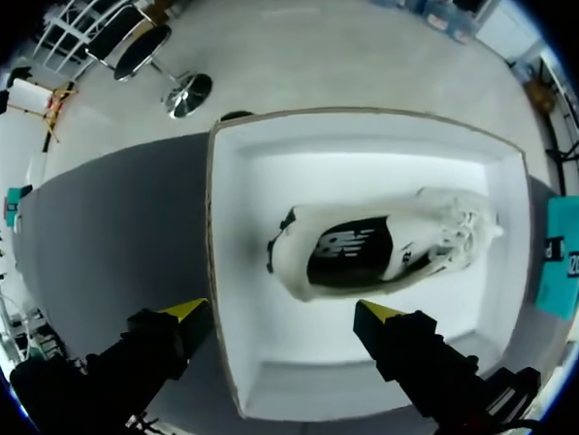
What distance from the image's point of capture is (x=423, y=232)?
0.444 feet

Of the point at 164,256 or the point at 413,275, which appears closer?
the point at 413,275

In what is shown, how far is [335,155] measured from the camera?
0.772ft

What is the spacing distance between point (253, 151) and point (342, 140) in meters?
0.102

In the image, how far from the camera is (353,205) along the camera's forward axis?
232 millimetres

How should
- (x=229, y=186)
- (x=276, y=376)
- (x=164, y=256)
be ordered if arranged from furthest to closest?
(x=164, y=256) > (x=276, y=376) > (x=229, y=186)

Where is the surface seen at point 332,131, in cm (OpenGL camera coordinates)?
(4.0, 8.1, -17.9)

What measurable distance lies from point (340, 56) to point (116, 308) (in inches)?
62.90

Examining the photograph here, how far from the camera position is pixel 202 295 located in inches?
9.82

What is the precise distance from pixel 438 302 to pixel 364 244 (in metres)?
0.172

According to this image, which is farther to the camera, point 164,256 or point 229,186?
point 164,256

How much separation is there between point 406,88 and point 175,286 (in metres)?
1.498

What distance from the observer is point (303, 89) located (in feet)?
3.399

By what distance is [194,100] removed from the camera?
3.560 feet

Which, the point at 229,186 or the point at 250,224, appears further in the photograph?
the point at 250,224

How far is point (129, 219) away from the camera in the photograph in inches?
10.47

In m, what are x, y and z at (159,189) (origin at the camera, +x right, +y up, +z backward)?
(-0.193, 0.043, -0.260)

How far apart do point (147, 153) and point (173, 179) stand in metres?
0.081

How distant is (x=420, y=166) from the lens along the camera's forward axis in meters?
0.224

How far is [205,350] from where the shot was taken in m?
0.248

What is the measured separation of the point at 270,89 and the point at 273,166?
108.0 cm

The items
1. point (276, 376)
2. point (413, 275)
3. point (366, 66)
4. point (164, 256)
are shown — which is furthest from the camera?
point (366, 66)

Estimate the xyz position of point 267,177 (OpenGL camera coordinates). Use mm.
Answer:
(-27, 49, -243)
